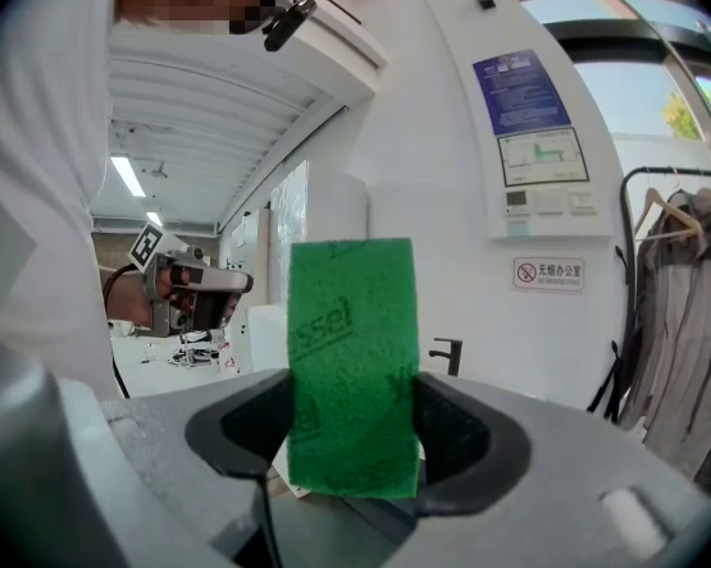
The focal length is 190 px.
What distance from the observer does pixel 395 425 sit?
0.09m

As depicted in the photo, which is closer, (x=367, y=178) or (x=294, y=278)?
(x=294, y=278)

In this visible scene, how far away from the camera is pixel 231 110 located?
1.19 m

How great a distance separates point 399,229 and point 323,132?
3.962ft

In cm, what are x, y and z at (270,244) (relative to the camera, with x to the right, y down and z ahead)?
(-48.9, -22.4, 105.2)

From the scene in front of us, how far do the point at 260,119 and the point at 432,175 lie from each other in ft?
5.82

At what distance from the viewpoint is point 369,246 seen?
0.10 m

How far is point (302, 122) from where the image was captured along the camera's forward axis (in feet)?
4.49

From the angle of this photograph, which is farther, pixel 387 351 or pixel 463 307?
pixel 463 307

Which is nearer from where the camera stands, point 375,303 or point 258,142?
point 375,303

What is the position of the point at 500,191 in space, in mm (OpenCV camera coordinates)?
(523, -329, 560)

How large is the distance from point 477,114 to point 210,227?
559.8cm

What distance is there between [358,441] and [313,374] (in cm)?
4.4

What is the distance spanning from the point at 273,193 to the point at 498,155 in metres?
1.14

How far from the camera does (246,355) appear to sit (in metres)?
1.25

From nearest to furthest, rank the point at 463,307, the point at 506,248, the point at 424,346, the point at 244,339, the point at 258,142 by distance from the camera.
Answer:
the point at 506,248
the point at 463,307
the point at 424,346
the point at 244,339
the point at 258,142

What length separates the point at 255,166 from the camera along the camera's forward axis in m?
2.22

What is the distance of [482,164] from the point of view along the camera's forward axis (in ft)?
2.03

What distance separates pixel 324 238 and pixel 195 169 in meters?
2.74

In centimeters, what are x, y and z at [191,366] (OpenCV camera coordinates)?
(-250.5, 129.8, 233.2)

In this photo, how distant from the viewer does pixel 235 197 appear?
10.037 ft

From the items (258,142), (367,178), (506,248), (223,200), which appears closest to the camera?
(506,248)

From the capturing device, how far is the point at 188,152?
159.5 cm
